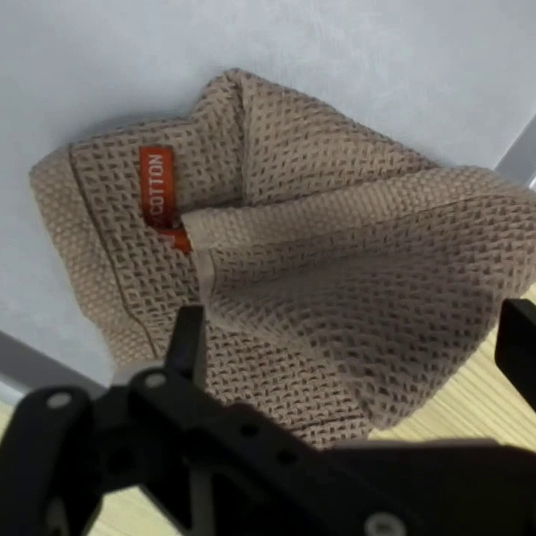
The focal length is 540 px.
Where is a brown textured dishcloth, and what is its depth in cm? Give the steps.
Pixel: (365, 248)
Edges: (43, 160), (481, 340)
Span in pixels = sqrt((481 - 43)^2 + (340 - 160)^2) = 474 px
Actual span: about 16.3 cm
Depth = focal length * actual span / span in pixels = 540 * 16.3 / 474 = 18.6 cm
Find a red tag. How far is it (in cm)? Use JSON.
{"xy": [157, 176], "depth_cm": 19.8}
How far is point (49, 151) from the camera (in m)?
0.222
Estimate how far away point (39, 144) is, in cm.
22.1
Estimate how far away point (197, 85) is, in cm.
22.1
